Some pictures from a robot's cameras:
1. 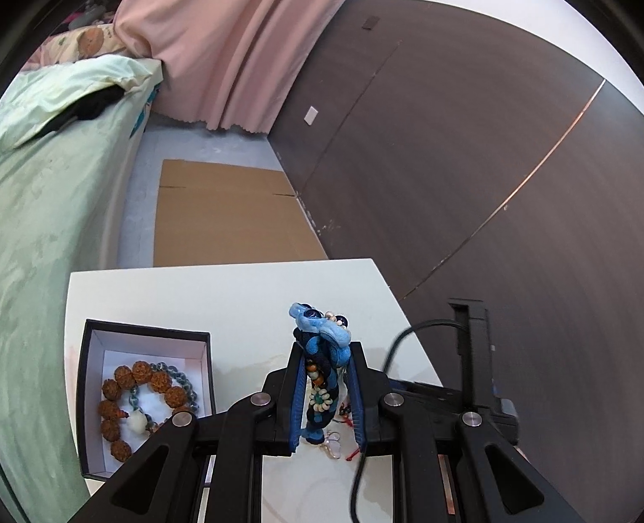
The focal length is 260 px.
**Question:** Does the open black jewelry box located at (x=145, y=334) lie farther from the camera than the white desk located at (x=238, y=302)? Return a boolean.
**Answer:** false

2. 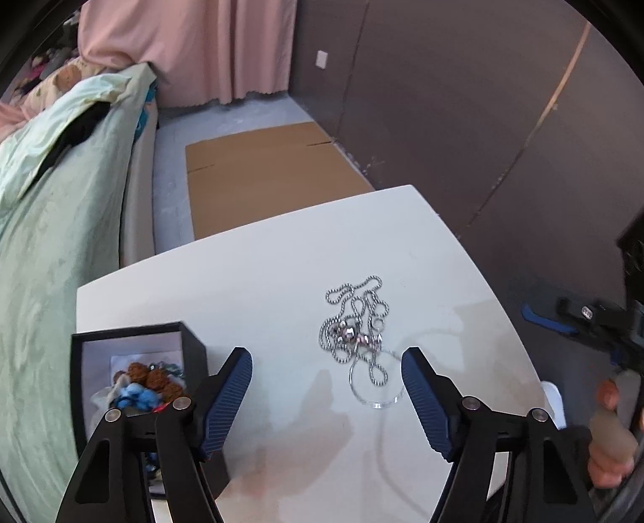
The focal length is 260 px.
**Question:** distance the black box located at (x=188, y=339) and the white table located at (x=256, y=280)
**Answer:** 9.4 centimeters

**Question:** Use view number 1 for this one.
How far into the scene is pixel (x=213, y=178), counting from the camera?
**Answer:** 112.9 centimeters

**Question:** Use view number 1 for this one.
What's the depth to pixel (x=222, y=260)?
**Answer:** 86.3 centimeters

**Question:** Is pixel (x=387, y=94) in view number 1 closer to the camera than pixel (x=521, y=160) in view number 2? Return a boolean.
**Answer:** false

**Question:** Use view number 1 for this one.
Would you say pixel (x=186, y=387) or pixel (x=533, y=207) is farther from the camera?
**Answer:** pixel (x=533, y=207)

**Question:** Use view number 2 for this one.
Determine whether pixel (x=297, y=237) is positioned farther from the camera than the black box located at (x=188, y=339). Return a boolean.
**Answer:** true

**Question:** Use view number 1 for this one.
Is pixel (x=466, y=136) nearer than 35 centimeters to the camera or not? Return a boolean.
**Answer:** false

